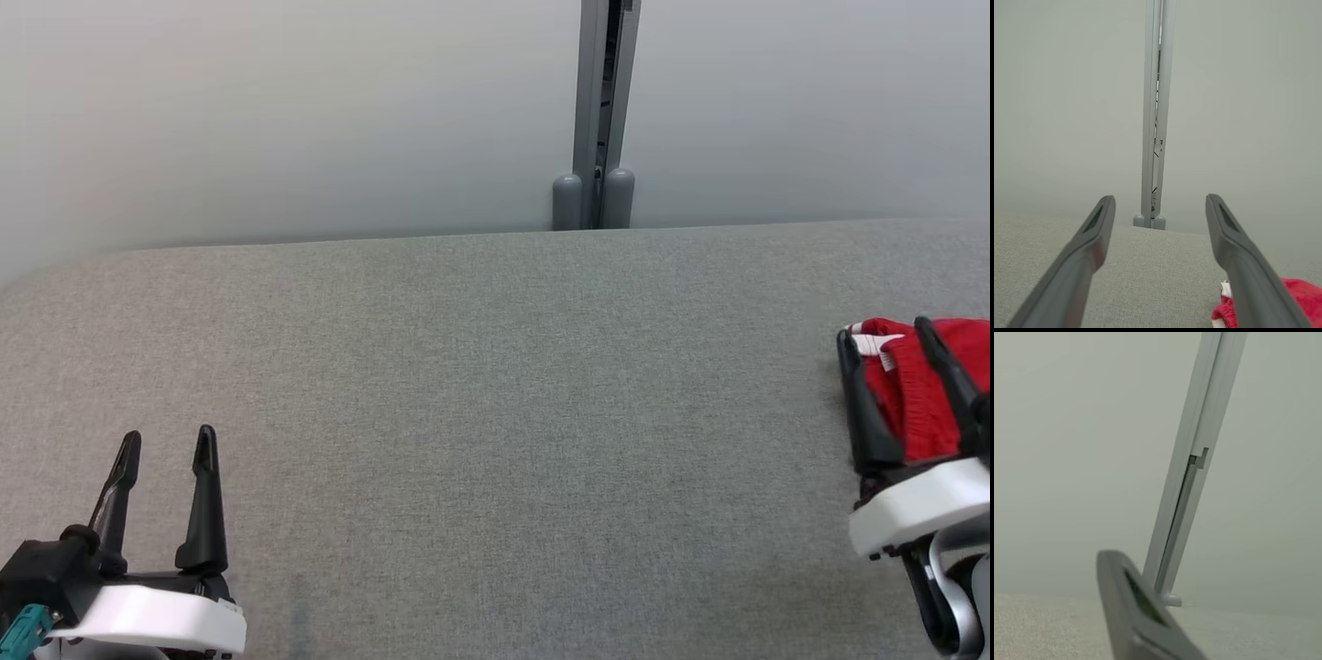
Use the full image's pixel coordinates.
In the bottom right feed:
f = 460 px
From the lens, the spot at pixel (1260, 405) is about 82.1 cm away.
In camera coordinates, the spot at pixel (1220, 555) has a depth of 88.2 cm.
Straight-line distance, the spot at pixel (1117, 407) to the spot at pixel (1201, 501): 22.5 cm.
From where the picture was taken, the spot at pixel (998, 645) is about 36.3 cm away.
Taking depth into account, the spot at pixel (1182, 404) and the spot at pixel (1212, 440) are 8.3 cm apart.
